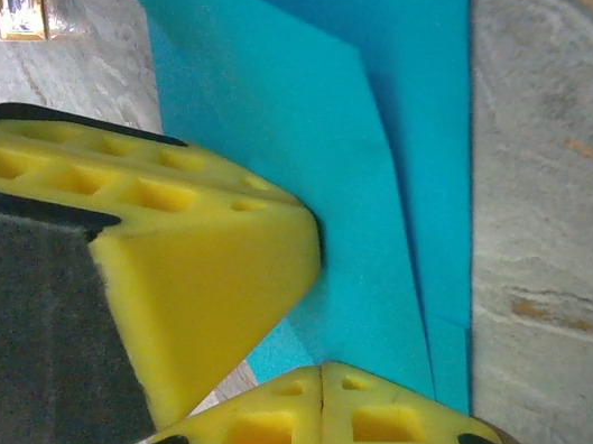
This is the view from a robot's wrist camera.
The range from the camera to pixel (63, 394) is 6.6 cm.
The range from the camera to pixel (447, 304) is 6.6 cm.
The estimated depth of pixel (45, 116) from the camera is 9.4 cm.
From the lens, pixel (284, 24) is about 7.8 cm away.
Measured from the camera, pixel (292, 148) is 8.3 cm away.
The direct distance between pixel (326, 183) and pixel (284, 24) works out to 2.9 cm.
